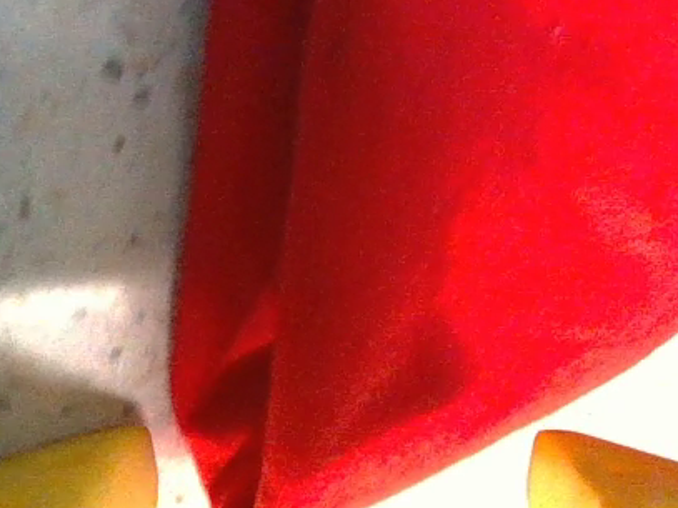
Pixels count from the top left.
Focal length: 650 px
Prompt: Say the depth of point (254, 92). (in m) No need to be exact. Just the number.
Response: 0.08

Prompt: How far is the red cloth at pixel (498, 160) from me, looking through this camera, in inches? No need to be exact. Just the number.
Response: 4

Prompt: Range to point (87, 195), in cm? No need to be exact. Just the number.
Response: 7

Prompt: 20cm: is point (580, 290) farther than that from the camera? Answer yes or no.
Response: No.

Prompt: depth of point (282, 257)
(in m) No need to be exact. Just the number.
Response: 0.09

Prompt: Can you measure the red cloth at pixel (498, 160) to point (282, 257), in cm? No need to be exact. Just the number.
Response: 4

